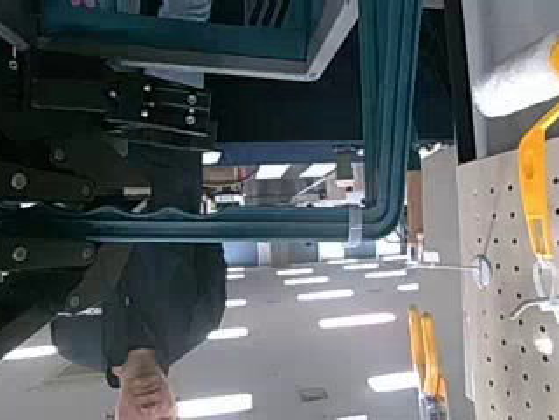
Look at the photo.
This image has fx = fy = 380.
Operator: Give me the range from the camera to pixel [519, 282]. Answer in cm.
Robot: 38.2
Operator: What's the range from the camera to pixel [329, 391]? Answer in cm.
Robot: 341.6
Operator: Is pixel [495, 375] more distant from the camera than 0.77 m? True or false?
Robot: false
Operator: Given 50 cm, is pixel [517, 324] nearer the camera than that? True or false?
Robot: true
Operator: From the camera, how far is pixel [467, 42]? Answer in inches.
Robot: 19.9
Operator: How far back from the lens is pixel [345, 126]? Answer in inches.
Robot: 62.6
